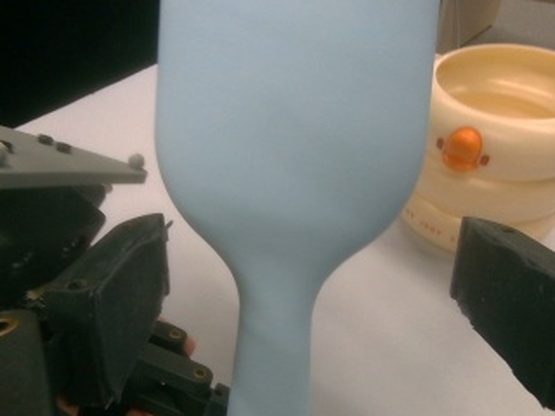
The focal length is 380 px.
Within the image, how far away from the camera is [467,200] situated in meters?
0.205

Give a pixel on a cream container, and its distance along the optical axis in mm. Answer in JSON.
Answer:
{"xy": [517, 141], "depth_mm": 176}

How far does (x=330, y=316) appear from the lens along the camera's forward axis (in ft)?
0.735

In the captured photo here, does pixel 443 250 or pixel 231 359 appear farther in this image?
pixel 443 250

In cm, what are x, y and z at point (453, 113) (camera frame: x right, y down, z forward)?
(8.7, -4.7, 18.7)

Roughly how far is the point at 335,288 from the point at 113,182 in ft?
0.514

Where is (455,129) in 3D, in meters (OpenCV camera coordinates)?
(0.088, -0.039, 0.186)

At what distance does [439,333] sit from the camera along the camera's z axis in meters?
0.211

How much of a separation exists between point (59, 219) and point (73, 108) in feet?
1.198

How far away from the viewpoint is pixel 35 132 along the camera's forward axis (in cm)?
39.3

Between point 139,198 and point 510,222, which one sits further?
point 139,198

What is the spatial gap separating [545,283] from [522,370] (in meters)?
0.020

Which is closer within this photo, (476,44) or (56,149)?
(56,149)

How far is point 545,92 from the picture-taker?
0.228m

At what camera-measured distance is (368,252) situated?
253mm

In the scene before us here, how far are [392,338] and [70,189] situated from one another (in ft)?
0.583

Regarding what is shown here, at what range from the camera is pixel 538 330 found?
0.236 feet

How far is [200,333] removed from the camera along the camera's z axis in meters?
0.224
